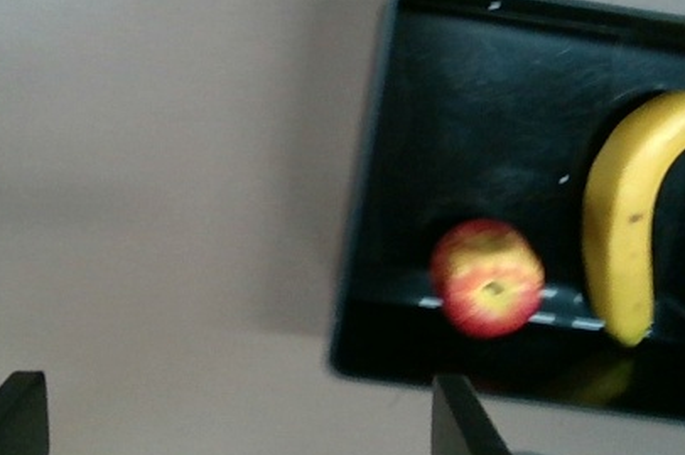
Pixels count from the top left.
### Which way — left or right — should the gripper slide to line up with the banana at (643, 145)?
right

### To reach the banana in this image, which way should the apple go vertically?
up

### Does the apple appear to the left or to the right of the banana in the frame?
left

